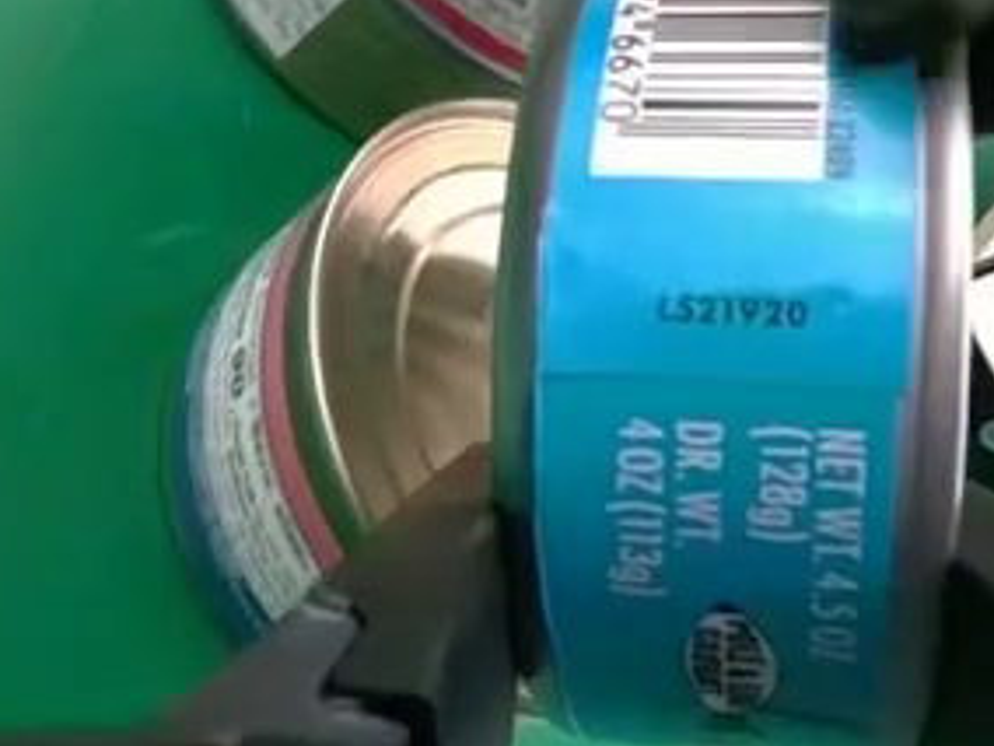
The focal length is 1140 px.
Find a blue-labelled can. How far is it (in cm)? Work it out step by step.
Pixel: (736, 316)
Edges: (497, 344), (969, 356)
Size in the image = √((969 - 497)² + (356 - 344)²) = 472 px
Physical size ≈ 3.4 cm
Distance from the camera = focal length · physical size / size in the image = 1140 · 3.4 / 472 = 8.2 cm
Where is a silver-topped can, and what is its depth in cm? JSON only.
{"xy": [334, 351], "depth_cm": 12.1}
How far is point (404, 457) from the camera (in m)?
0.12
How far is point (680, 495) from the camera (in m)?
0.08
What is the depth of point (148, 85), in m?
0.17
